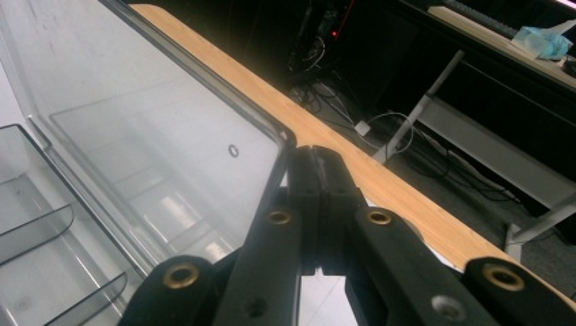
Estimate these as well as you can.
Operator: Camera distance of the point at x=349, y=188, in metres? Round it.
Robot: Looks like 0.08 m.
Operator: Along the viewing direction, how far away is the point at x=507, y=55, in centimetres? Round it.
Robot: Its depth is about 76 cm.
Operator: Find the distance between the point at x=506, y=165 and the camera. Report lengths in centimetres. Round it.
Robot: That's 133 cm.
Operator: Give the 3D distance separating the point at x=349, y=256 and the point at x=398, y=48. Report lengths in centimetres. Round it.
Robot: Close to 152 cm.
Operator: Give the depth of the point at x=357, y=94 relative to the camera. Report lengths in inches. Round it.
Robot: Estimated at 66 in.
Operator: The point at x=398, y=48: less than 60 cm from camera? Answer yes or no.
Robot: No.
